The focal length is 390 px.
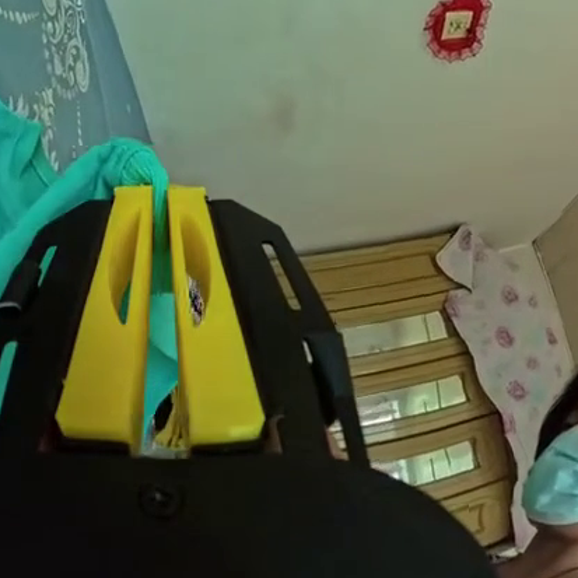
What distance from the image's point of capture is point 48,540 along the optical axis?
4.3cm

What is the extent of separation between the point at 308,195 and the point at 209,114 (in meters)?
0.729

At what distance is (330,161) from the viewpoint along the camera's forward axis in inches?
65.17

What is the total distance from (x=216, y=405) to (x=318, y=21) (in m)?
1.232

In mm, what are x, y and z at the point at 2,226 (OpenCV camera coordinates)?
(-292, -55, 326)

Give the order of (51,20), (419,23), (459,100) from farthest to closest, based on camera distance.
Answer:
(459,100) → (419,23) → (51,20)

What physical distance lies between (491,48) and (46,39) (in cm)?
147.4

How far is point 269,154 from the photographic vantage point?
4.999 ft

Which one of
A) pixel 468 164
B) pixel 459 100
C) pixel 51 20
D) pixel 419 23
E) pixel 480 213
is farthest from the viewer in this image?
pixel 480 213

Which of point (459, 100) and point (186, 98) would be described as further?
point (459, 100)

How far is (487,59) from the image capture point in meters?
1.269

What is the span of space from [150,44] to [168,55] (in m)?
0.070

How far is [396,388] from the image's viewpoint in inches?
88.37

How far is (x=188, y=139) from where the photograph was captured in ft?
4.399

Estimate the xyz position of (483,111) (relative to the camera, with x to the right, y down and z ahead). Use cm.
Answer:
(88.9, -69.3, 153.6)

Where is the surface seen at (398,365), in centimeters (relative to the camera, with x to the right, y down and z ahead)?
(63.3, 44.4, 228.1)

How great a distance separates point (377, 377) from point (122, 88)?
77.12 inches

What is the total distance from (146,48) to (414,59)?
91.7cm

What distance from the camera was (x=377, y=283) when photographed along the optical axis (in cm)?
241.9

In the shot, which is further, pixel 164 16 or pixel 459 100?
pixel 459 100

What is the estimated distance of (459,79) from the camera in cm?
133.7

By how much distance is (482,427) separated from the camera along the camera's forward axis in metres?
2.165

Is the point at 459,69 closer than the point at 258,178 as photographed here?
Yes
